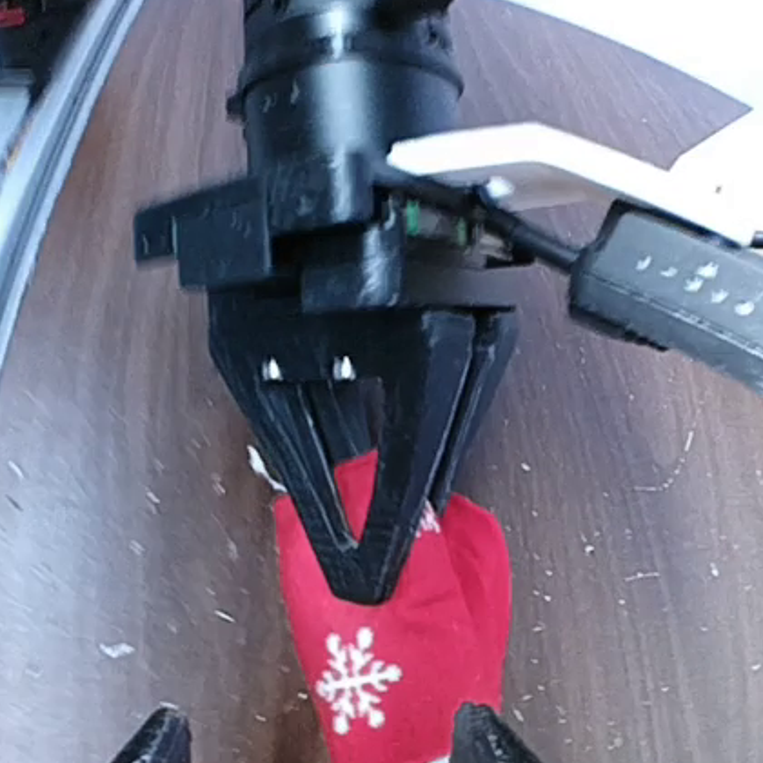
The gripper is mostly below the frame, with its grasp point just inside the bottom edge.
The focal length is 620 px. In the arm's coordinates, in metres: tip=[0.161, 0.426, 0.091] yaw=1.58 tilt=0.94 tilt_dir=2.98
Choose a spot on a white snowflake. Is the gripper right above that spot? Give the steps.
White snowflake: pixel (355, 680)
Spot straight below the gripper: (263, 733)
Error right in the image ≈ 0.018 m
Error up in the image ≈ 0.013 m
Image right, in the arm's axes = (cos(yaw), sin(yaw)) = (cos(1.58), sin(1.58)) = (-0.009, 1.000)
Image up, in the arm's axes = (-sin(yaw), cos(yaw)) = (-1.000, -0.009)
Move = error right · image right + error up · image up = 0.018 · (-0.009, 1.000) + 0.013 · (-1.000, -0.009) = (-0.013, 0.018) m
Target = tip + move = (0.161, 0.426) + (-0.013, 0.018) = (0.148, 0.444) m
Length of the move = √((-0.013)² + 0.018²) = 0.022 m
Lined up (within 0.02 m)? 0.022 ≥ 0.02, so no
